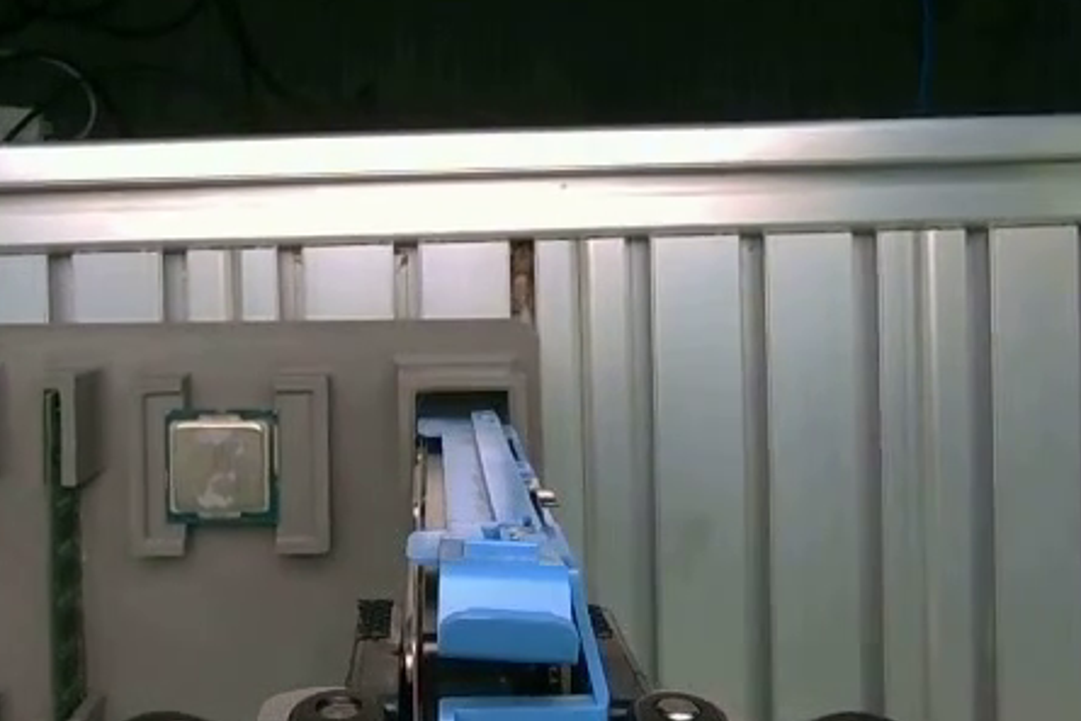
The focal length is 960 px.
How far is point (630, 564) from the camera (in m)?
0.334
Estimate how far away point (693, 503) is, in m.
0.334
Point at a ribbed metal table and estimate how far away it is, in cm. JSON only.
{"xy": [873, 474], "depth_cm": 33.4}
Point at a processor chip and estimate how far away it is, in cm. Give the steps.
Location: (219, 469)
Opposite edges: (166, 466), (275, 466)
Size in pixels = 275 − 166 = 109 px
Actual size ≈ 3.5 cm
Distance = focal length × actual size / size in pixels = 960 × 3.5 / 109 = 30.8 cm
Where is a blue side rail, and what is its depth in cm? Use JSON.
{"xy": [506, 656], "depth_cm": 12.2}
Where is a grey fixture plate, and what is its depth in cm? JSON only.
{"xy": [227, 367], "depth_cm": 32.0}
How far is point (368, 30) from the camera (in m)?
1.162
